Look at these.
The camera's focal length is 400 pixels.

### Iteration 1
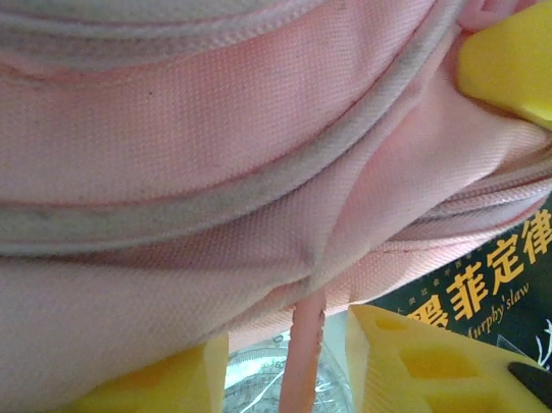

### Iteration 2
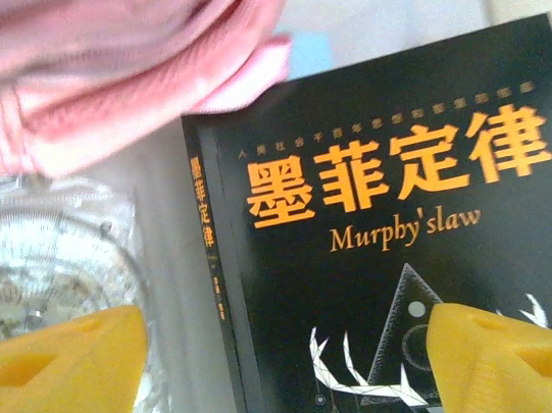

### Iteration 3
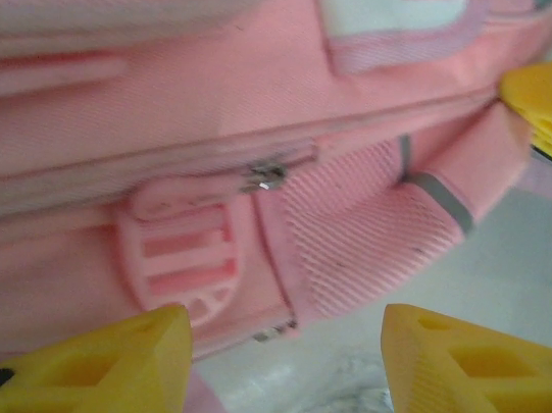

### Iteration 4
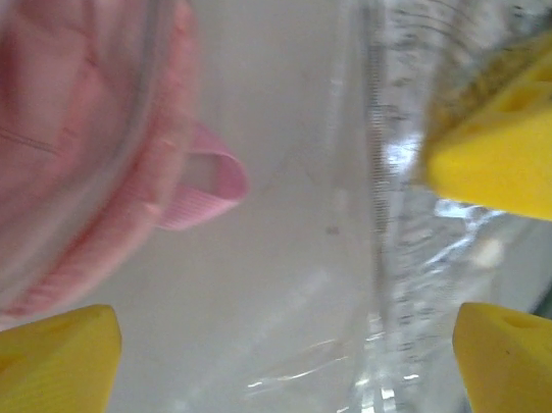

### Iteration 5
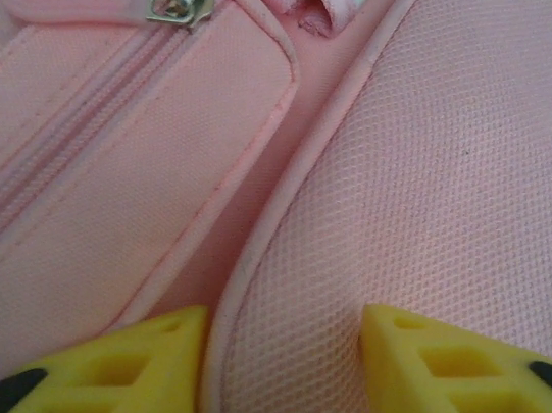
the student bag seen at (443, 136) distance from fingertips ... 64 millimetres
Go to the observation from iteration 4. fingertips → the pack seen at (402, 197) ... 208 millimetres
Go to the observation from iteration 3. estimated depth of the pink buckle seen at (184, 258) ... 107 millimetres
